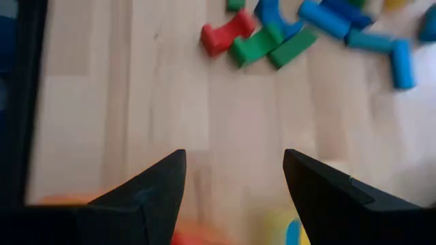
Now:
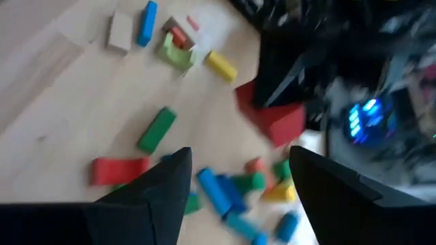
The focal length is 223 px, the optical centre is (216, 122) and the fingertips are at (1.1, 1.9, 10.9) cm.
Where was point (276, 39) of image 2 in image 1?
out of view
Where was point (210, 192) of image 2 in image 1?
[319, 21]
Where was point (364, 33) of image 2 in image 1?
out of view
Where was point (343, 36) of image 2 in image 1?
out of view
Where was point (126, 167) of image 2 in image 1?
[228, 29]
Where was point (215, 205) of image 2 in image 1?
[331, 32]
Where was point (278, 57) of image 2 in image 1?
out of view
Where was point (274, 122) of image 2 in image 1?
out of view
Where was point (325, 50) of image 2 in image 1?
out of view
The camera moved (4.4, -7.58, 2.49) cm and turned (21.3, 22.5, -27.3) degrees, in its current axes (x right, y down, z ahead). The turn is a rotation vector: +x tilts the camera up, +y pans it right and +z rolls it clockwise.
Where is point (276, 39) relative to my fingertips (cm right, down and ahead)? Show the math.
Match in image 1: out of view, so can't triangulate
Depth ≈ 19.8 cm
Right of the camera = (x - centre x) × depth / focal length = (276 - 216) × 19.8 / 223 = 5.3 cm
Down from the camera = (y - centre y) × depth / focal length = (39 - 122) × 19.8 / 223 = -7.4 cm
Offset = (right, down, depth) - fingertips = (5.3, -7.4, 19.8) - (1.1, 1.9, 10.9) = (4.2, -9.3, 8.9) cm
Between the fingers? no
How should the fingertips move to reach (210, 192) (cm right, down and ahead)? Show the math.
Match in image 1: (319, 21)
Lens distortion: small
Without the rotation = (319, 21) rotated by (-21.3, -22.5, 27.3) degrees = (235, 143)
Parallax in y = 143 - 192 = -49 px
Pixels from centre = 143 - 122 = 21 px
Depth = (focal length × move down - pixels from centre × move ahead) / parallax = (223 × (-7.58) - 21 × 2.49) / (-49) = (-1690.34 - 52.29) / (-49) = -1742.63 / (-49) = 35.6 cm
Right of the camera = (x - centre x) × depth / focal length = (210 - 216) × 35.6 / 223 = -1.0 cm
Down from the camera = (y - centre y) × depth / focal length = (192 - 122) × 35.6 / 223 = 11.2 cm
Offset = (right, down, depth) - fingertips = (-1.0, 11.2, 35.6) - (1.1, 1.9, 10.9) = (-2.1, 9.3, 24.7) cm
Between the fingers? no
